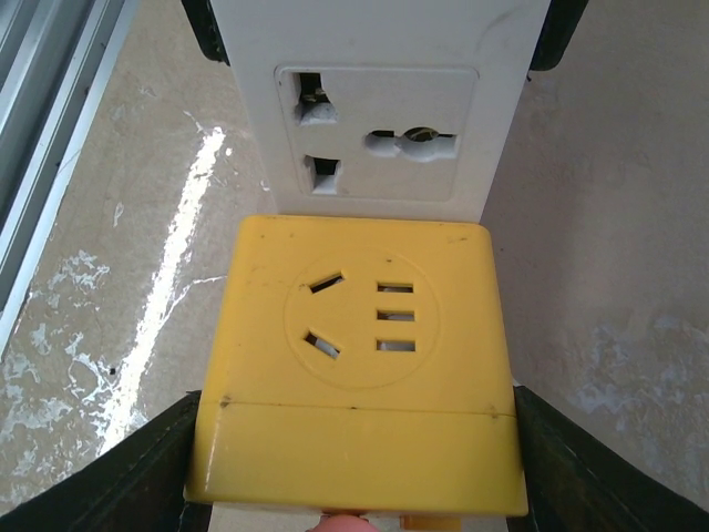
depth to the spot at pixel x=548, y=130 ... 22.2 centimeters
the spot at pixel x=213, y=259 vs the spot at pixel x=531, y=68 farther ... The spot at pixel x=213, y=259
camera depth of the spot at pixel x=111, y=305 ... 20.3 centimeters
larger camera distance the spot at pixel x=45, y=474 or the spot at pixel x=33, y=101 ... The spot at pixel x=33, y=101
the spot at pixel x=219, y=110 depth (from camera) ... 21.9 centimeters
